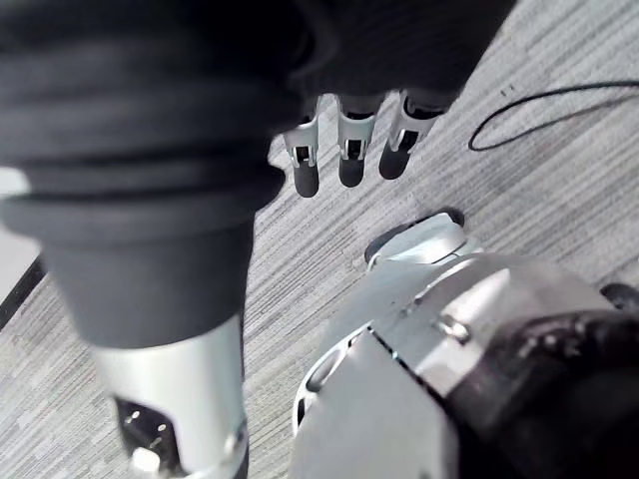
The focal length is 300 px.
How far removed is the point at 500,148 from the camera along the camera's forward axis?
1.711 ft

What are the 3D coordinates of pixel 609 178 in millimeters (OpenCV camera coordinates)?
(481, -116, 481)

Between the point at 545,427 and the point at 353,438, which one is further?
the point at 353,438

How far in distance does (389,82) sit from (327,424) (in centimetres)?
12.3

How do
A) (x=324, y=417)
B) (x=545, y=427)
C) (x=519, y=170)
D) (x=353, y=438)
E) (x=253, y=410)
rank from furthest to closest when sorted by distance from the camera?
(x=253, y=410) → (x=519, y=170) → (x=324, y=417) → (x=353, y=438) → (x=545, y=427)

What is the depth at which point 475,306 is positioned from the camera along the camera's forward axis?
0.395ft

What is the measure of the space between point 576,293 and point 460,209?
1.481 ft

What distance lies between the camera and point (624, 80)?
468 mm

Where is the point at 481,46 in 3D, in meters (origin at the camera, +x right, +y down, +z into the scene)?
(0.042, -0.051, 0.075)

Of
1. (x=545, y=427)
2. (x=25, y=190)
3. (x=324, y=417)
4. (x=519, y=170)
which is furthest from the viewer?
(x=519, y=170)

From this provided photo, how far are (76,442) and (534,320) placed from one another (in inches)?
43.77

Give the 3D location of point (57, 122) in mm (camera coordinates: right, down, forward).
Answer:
(-33, -17, 39)

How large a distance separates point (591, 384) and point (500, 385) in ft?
0.067

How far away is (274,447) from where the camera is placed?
0.702 meters

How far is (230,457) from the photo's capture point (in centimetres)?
7.8

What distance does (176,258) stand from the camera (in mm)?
51

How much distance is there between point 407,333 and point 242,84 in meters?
0.125

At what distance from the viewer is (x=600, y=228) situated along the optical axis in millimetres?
491

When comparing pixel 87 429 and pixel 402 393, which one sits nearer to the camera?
pixel 402 393

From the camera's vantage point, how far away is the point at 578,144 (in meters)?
0.492

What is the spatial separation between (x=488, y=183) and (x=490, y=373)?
1.750ft

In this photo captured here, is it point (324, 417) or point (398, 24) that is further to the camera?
point (324, 417)

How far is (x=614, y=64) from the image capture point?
1.548 feet
